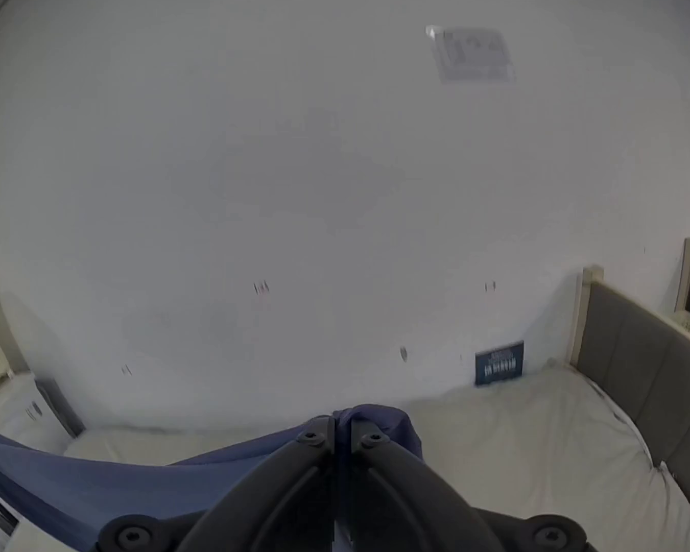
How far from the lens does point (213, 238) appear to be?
70.5cm

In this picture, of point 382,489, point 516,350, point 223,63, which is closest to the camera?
point 382,489

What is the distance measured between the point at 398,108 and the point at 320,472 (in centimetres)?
72.7

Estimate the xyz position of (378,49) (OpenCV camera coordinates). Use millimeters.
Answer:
(83, -558, 573)

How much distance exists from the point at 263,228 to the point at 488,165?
590 millimetres

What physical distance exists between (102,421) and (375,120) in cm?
163.0

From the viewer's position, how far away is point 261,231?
2.305 feet

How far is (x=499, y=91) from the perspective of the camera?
595mm

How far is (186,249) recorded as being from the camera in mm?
712

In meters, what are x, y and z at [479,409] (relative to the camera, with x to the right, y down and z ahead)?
(0.391, 0.380, 0.722)

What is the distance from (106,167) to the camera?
24.89 inches

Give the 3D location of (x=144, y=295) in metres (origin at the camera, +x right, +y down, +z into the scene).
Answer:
(-0.610, 0.050, 0.750)

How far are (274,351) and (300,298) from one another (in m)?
0.18

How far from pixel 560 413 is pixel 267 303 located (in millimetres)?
858

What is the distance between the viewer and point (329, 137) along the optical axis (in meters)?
0.64

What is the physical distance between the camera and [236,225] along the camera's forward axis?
0.70 meters

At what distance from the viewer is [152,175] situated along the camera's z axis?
65.0 centimetres

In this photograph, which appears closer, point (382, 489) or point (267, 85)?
point (382, 489)

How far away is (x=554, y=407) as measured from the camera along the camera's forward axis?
2.001 ft

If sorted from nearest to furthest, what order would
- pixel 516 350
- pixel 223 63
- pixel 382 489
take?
pixel 382 489 < pixel 223 63 < pixel 516 350

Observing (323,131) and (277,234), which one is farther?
(277,234)

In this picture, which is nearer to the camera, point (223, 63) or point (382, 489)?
point (382, 489)

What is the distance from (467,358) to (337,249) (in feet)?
1.67
